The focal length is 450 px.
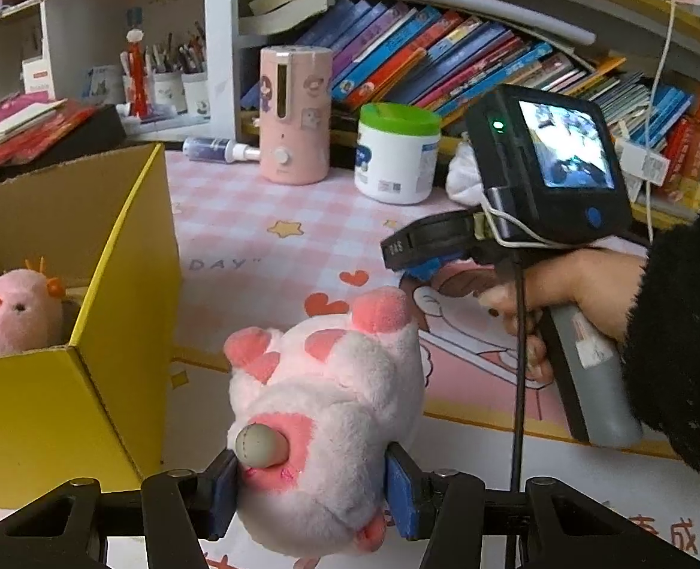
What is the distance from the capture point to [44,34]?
0.592 m

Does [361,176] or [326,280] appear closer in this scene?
[326,280]

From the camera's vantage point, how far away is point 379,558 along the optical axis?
0.598ft

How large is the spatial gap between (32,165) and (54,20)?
0.377 metres

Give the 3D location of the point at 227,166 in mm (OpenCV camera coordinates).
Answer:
(-157, -158, 559)

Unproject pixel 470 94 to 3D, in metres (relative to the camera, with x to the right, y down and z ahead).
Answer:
(0.167, -0.263, 0.561)

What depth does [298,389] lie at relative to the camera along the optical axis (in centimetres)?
13.1

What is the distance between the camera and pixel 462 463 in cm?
23.3

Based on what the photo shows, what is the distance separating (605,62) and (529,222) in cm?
50.3

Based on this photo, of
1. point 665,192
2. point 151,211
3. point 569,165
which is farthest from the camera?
point 665,192

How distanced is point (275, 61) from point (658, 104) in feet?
1.698

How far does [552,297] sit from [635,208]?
1.411 ft

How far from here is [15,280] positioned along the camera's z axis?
0.662 ft

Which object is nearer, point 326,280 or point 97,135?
point 326,280

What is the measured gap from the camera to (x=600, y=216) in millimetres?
195

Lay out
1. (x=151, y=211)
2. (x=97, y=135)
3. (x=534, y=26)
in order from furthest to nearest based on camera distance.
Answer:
(x=97, y=135) > (x=534, y=26) > (x=151, y=211)

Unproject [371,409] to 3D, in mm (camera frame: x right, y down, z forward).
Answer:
(7, 38, 135)

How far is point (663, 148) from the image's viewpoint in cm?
51.8

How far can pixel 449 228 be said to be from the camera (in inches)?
9.42

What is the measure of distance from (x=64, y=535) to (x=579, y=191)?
0.754 ft

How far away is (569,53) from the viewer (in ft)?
1.599

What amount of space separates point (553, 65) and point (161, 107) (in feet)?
2.147

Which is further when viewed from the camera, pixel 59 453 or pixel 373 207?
pixel 373 207
